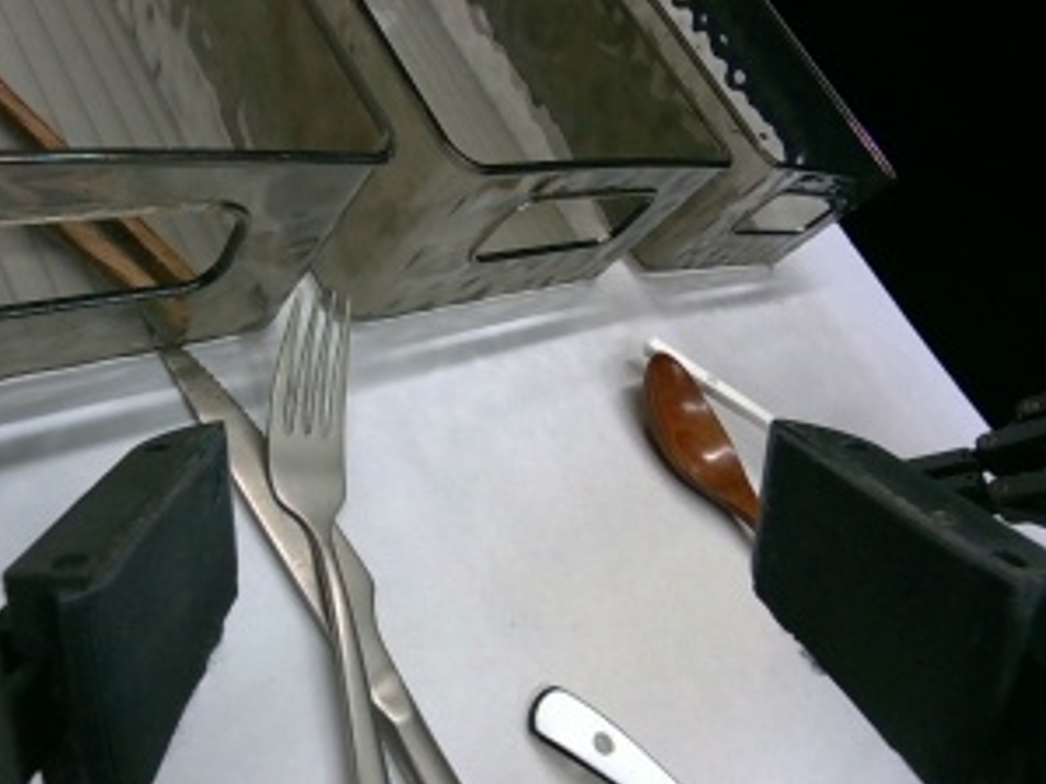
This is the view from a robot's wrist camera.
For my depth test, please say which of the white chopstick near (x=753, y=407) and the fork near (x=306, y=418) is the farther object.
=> white chopstick
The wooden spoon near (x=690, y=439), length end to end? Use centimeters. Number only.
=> 7.0
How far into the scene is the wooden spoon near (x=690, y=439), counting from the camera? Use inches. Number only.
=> 11.8
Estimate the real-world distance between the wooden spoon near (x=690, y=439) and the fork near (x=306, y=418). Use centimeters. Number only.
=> 15.9
